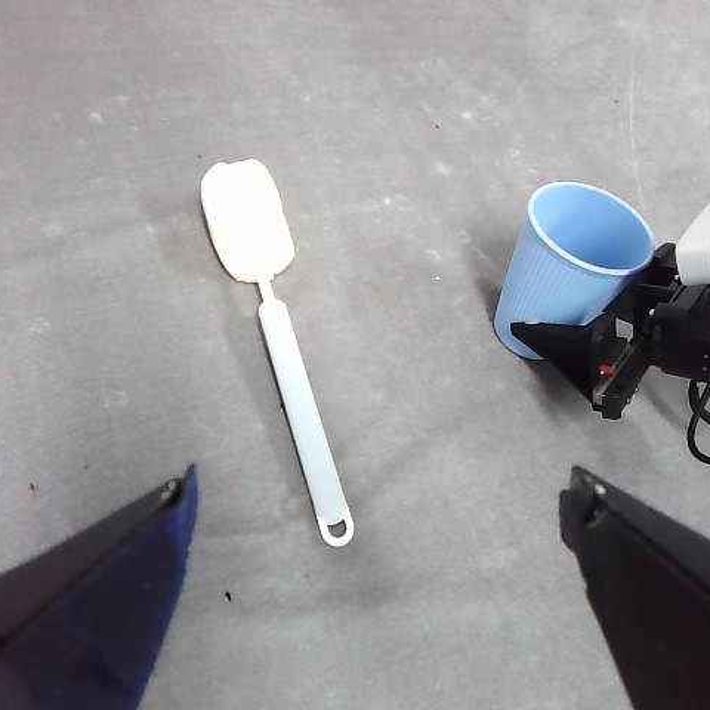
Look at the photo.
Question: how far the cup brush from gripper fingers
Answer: The cup brush is 12.2 inches away.

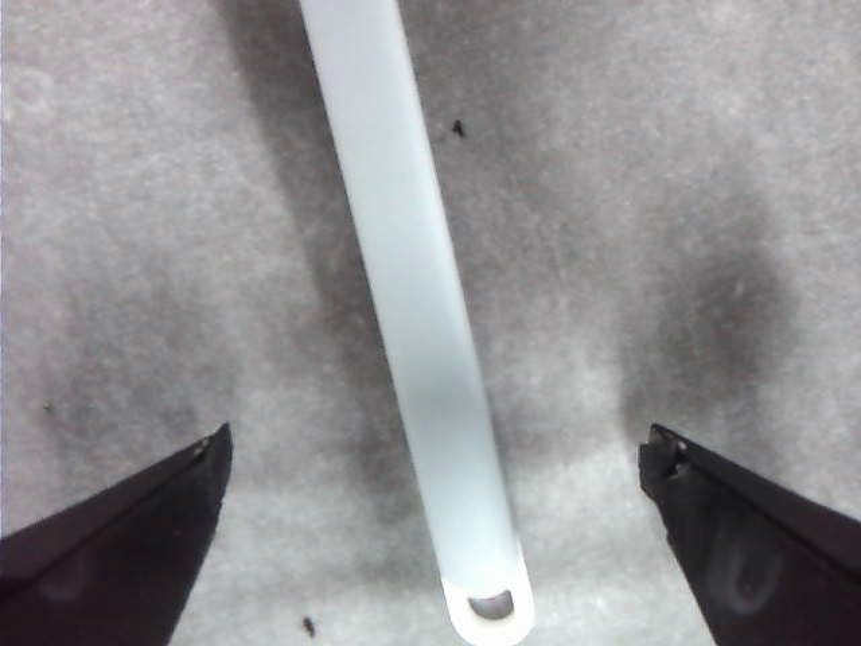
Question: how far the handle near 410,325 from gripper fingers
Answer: The handle near 410,325 is 1.1 inches away.

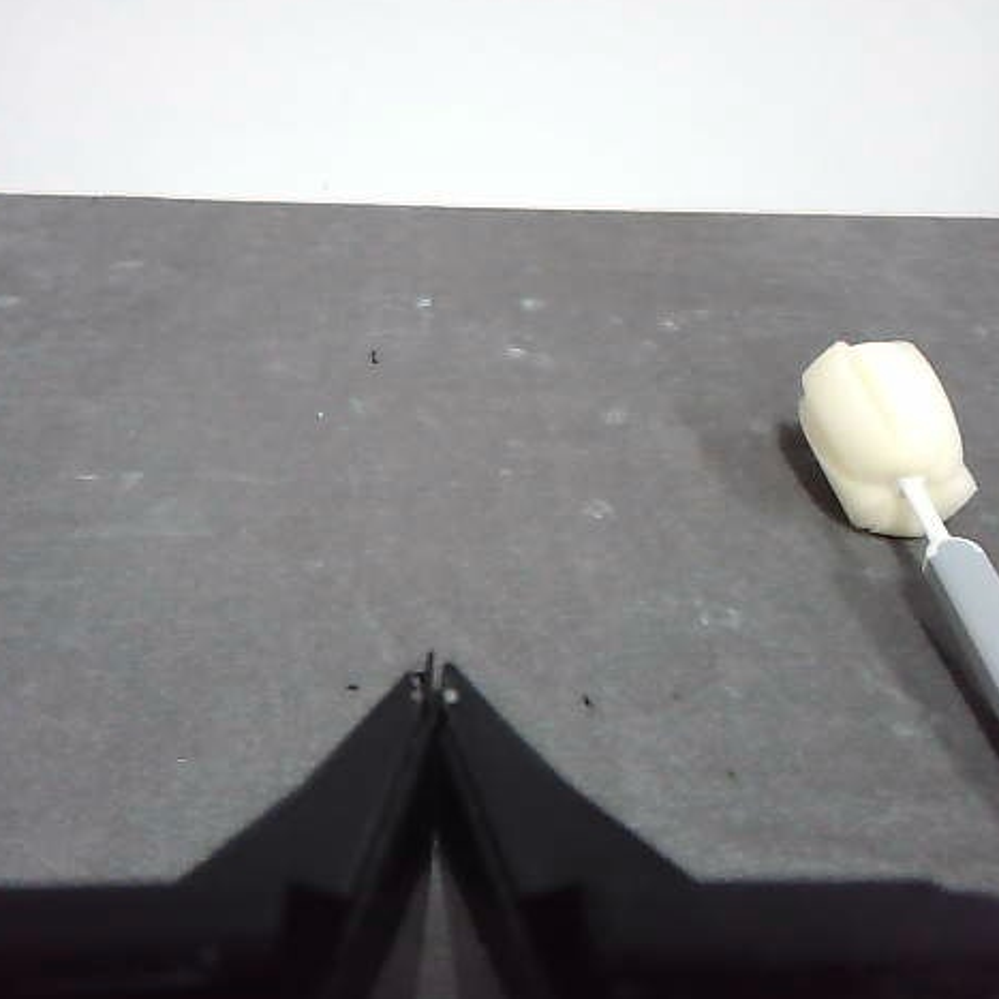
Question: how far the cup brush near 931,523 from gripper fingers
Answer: The cup brush near 931,523 is 11.0 inches away.

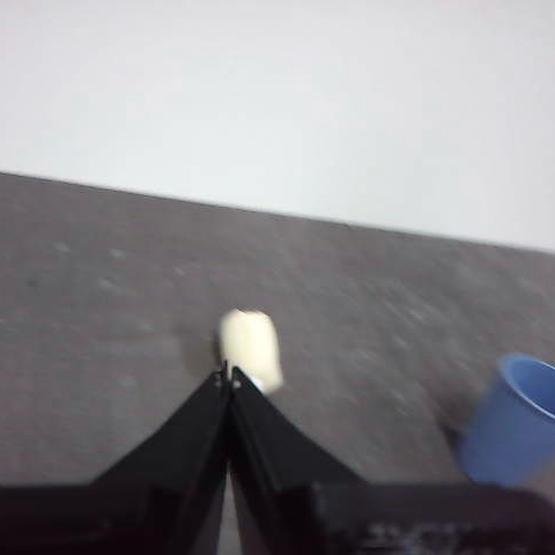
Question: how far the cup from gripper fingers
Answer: The cup is 15.0 inches away.

